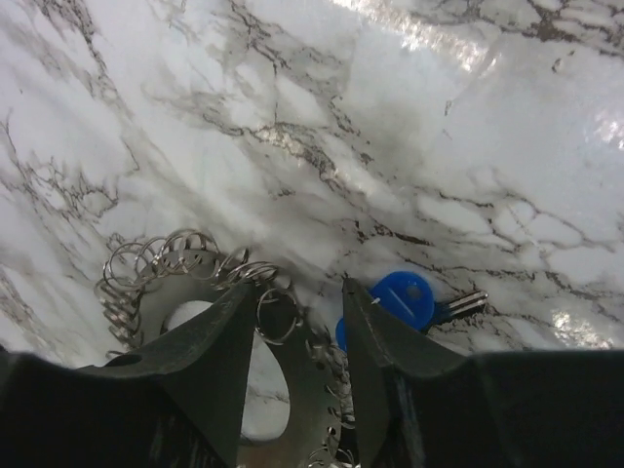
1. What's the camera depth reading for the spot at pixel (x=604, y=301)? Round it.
It's roughly 11 centimetres from the lens.
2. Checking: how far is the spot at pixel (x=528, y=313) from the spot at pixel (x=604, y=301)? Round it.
~2 centimetres
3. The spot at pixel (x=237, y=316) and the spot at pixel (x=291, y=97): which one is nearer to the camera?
That's the spot at pixel (x=237, y=316).
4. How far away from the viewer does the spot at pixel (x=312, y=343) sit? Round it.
Estimated at 17 centimetres.
